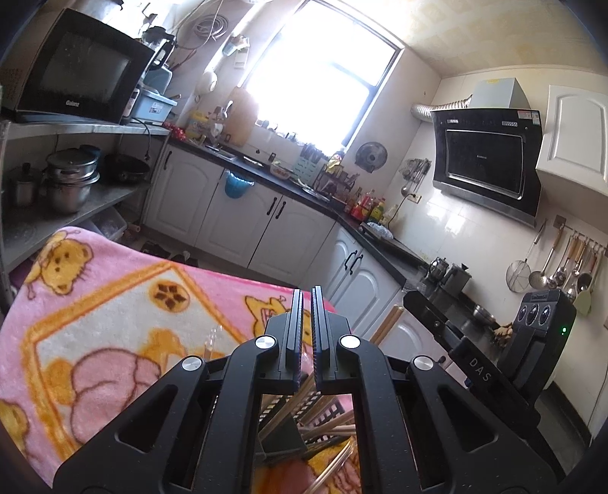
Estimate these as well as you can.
### in the picture how much farther away point <302, 269> is than point <108, 282>
Answer in feet.
4.5 ft

### Can you tell how far point <309, 53> is from the camera (feet)?
5.5 ft

### Would you say point <300, 145> sits under 2.9 ft away from the camera?
no

### From the camera's point of view, is point <363, 135> or point <468, 122> farther away?
point <363, 135>

### Depth reading at point <361, 187> (feet)?
6.8 ft

### So how far is point <309, 53> from point <363, 135> (feet)?
3.2 ft

